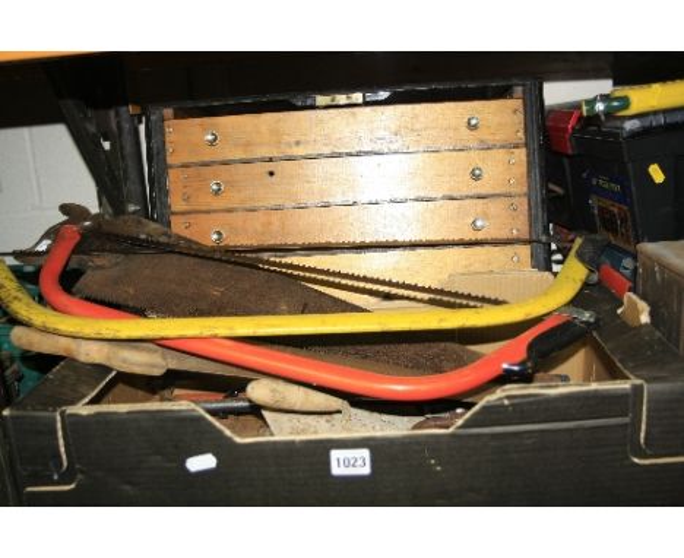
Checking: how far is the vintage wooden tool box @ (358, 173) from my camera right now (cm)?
118.8 centimetres

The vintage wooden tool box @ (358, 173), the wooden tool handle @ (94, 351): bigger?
the vintage wooden tool box

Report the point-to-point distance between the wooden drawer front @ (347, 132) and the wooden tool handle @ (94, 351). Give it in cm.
44.7 centimetres

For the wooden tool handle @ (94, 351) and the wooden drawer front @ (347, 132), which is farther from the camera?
the wooden drawer front

